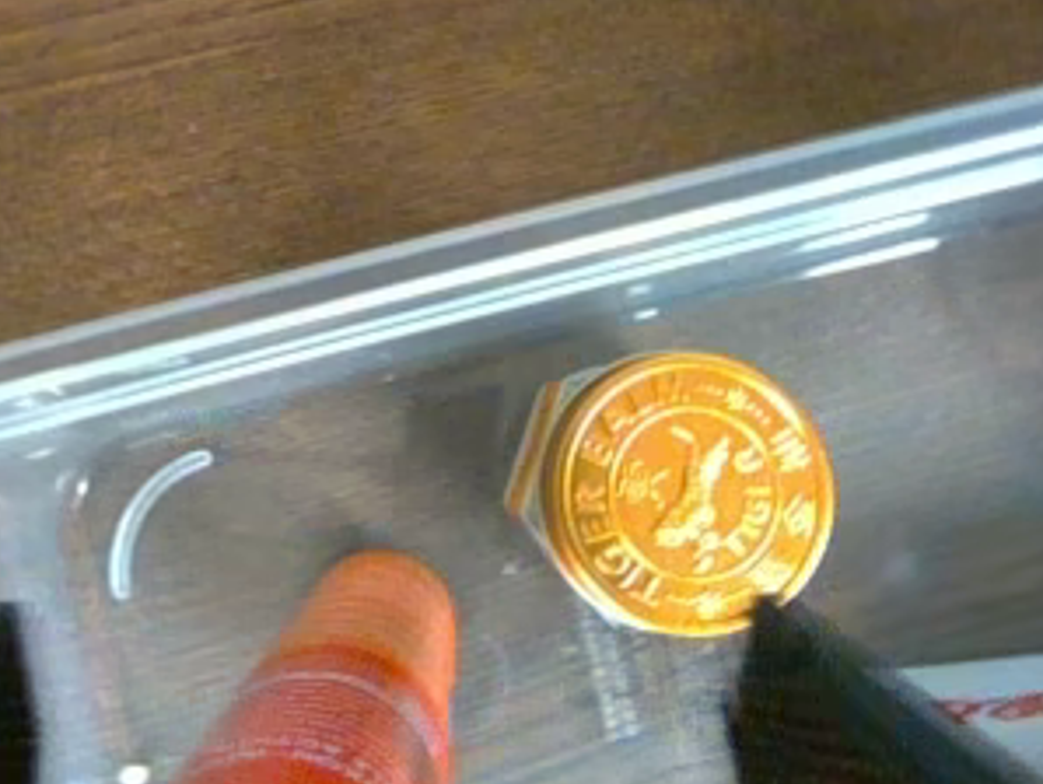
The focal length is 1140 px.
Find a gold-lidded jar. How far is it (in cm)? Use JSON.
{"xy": [677, 477], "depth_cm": 15.6}
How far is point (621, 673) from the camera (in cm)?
20.8
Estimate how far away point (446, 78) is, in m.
0.223
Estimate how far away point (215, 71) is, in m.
0.225
